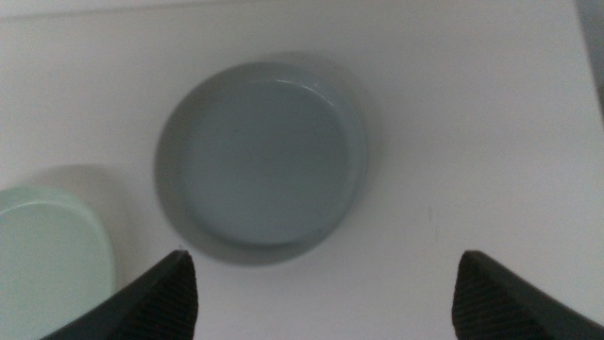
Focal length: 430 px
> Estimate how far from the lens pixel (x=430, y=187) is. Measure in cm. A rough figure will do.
37
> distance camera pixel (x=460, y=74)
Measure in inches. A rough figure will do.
16
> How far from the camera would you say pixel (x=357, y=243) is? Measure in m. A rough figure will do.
0.36
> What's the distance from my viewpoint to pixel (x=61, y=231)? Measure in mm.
398
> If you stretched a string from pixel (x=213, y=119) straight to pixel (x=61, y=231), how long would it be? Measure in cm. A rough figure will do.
17
